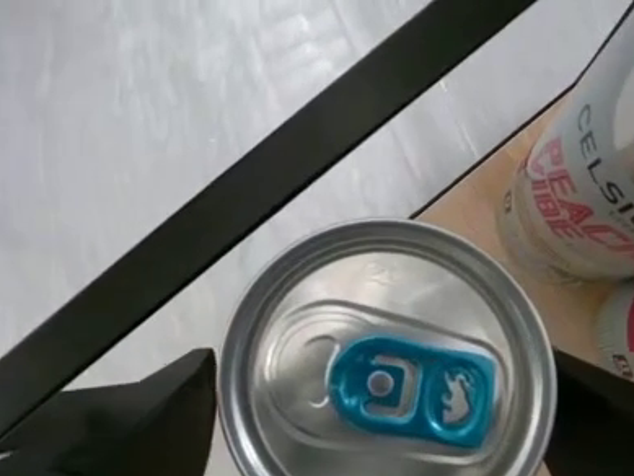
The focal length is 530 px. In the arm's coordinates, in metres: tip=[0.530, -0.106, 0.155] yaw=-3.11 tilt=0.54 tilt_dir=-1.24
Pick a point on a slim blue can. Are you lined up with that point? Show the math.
Slim blue can: pixel (390, 392)
Going straight down, the gripper lands at: (370, 384)
Offset right in the image ≈ 0.005 m
Offset up in the image ≈ -0.001 m
Image right, in the arm's axes = (cos(yaw), sin(yaw)) = (cos(-3.11), sin(-3.11)) = (-1.000, -0.032)
Image up, in the arm's axes = (-sin(yaw), cos(yaw)) = (0.032, -1.000)
Move = offset right × image right + offset up × image up = 0.005 × (-1.000, -0.032) + (-0.001) × (0.032, -1.000) = (-0.005, 0.001) m
New position = tip + move = (0.530, -0.106) + (-0.005, 0.001) = (0.525, -0.105) m
Length of the move = √((-0.005)² + 0.001²) = 0.005 m
Lined up (within 0.02 m)? 0.005 < 0.02, so yes
